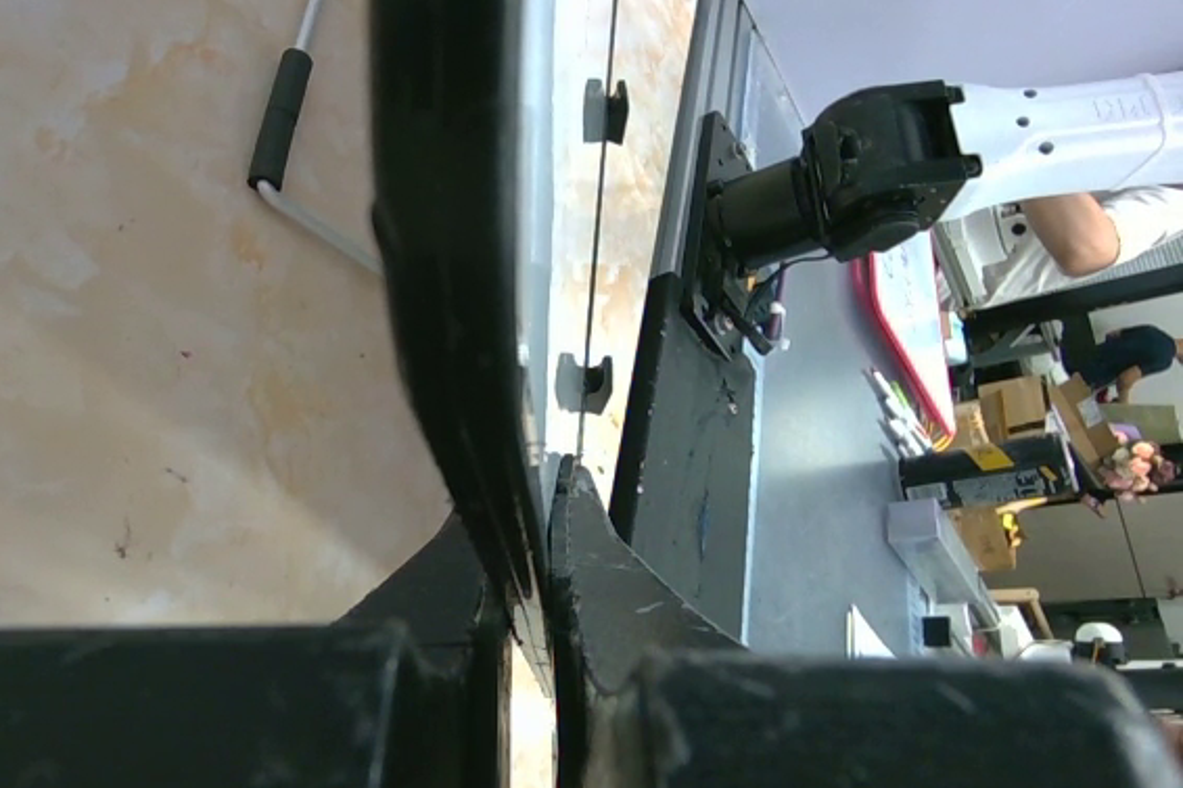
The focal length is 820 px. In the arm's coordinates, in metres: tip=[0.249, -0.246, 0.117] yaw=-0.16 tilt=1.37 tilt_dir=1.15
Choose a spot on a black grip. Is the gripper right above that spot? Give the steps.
Black grip: at (293, 72)
Where the gripper would land: (215, 551)
Offset right in the image ≈ -0.001 m
Offset up in the image ≈ 0.154 m
Image right, in the arm's axes = (cos(yaw), sin(yaw)) = (cos(-0.16), sin(-0.16)) = (0.987, -0.159)
Image up, in the arm's axes = (-sin(yaw), cos(yaw)) = (0.159, 0.987)
Move = offset right × image right + offset up × image up = -0.001 × (0.987, -0.159) + 0.154 × (0.159, 0.987) = (0.023, 0.152) m
New position = tip + move = (0.249, -0.246) + (0.023, 0.152) = (0.272, -0.094) m
Length of the move = √(0.023² + 0.152²) = 0.154 m
Lined up (within 0.02 m)? 0.154 ≥ 0.02, so no
